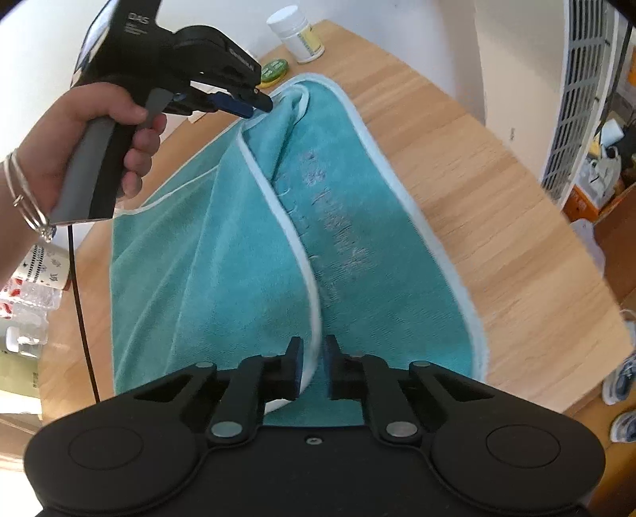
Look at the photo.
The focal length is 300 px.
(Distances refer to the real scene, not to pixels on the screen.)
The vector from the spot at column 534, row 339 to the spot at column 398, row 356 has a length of 8.0 centimetres.
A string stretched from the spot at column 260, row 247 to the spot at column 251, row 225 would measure 2.1 centimetres.
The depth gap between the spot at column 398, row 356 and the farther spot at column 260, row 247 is 5.4 centimetres.
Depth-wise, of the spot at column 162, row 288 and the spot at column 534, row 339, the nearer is the spot at column 534, row 339.
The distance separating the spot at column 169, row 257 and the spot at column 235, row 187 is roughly 10.0 centimetres.
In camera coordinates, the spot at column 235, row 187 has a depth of 23.6 centimetres.
